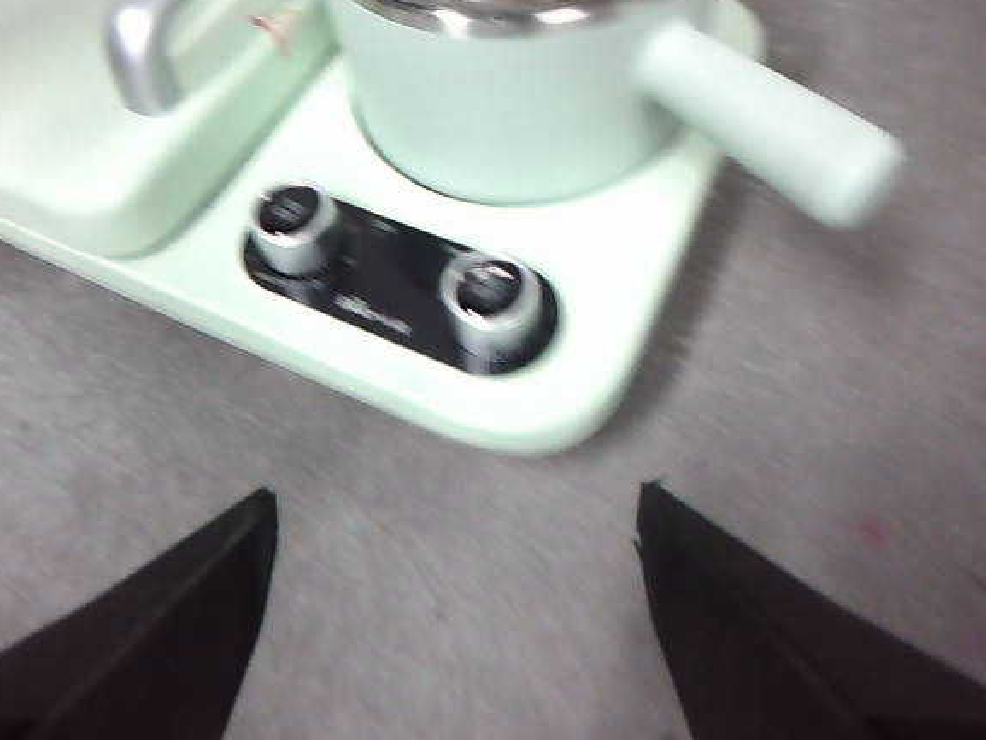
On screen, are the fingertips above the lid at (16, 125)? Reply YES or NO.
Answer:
NO.
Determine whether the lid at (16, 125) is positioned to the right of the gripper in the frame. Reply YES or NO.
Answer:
NO.
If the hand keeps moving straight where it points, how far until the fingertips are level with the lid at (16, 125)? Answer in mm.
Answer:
Roughly 221 millimeters.
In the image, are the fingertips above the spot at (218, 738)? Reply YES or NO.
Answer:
YES.
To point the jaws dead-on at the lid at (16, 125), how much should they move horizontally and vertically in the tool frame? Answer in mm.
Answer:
178 millimeters to the left, 35 millimeters up.
